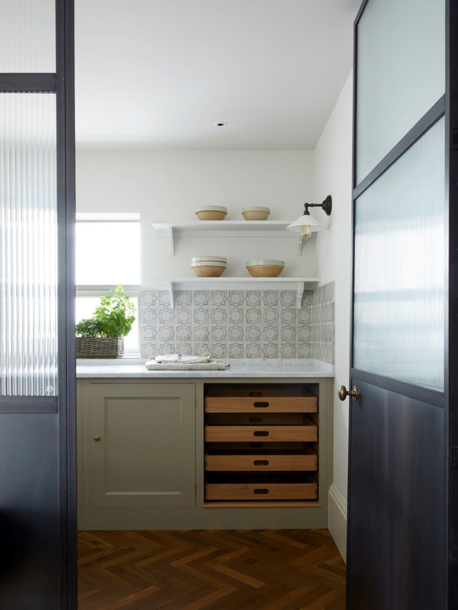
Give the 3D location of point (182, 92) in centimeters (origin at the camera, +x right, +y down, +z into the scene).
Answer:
(-25, -115, 276)

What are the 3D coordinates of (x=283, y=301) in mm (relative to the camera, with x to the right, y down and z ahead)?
(390, -24, 3633)

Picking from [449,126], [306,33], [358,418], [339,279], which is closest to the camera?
[449,126]

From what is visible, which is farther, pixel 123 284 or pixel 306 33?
pixel 123 284

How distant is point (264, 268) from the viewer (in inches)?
134

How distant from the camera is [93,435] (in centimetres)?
290

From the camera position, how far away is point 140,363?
11.6 feet

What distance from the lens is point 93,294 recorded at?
12.4 feet

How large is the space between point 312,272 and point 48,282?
2.40 metres

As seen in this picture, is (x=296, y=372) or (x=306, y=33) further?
(x=296, y=372)

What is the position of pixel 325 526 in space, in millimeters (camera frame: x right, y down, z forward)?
(546, 1259, 2891)

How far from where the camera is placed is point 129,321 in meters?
3.60

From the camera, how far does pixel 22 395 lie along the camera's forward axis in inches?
59.7

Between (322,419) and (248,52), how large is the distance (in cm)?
196

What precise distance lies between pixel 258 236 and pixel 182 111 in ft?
3.39

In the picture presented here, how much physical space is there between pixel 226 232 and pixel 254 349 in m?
0.85

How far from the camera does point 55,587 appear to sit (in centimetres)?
151

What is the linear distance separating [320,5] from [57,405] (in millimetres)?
1803

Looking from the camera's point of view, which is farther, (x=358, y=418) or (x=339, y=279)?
(x=339, y=279)

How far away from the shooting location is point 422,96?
1.30m

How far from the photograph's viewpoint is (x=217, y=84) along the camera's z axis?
2.66 meters

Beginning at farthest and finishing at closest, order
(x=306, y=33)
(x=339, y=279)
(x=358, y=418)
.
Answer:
(x=339, y=279) > (x=306, y=33) > (x=358, y=418)

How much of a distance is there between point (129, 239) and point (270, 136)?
4.15ft
